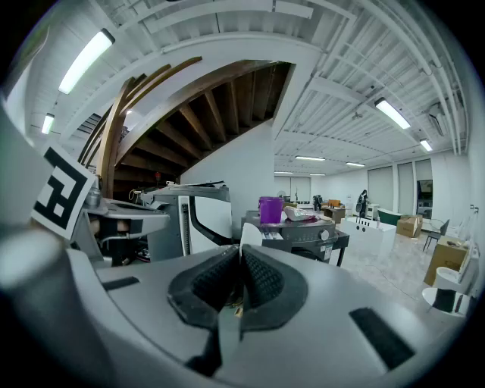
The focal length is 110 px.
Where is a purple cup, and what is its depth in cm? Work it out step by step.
Pixel: (270, 210)
Opposite edges: (259, 210), (282, 210)
Apparent size = 282 - 259 = 23 px
Physical size ≈ 14.7 cm
Distance = focal length * physical size / apparent size = 110 * 14.7 / 23 = 70.3 cm
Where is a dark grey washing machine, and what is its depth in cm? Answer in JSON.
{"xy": [303, 237], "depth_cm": 61.3}
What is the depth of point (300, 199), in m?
5.215
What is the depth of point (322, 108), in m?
1.596
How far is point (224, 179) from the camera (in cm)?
204.6
